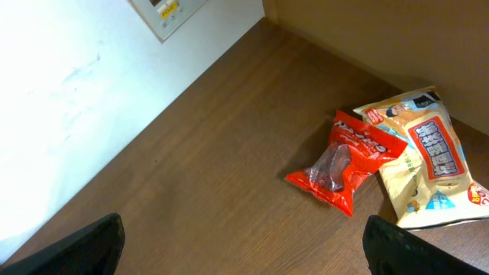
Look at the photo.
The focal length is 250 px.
- lateral move to align with the red plastic snack packet located at 364,147 (centimeters; use signs: + is left): -17.5
- camera range to the red plastic snack packet located at 364,147 (centimeters): 35.9
- the pale yellow printed snack bag located at 438,198 left/right of gripper: right
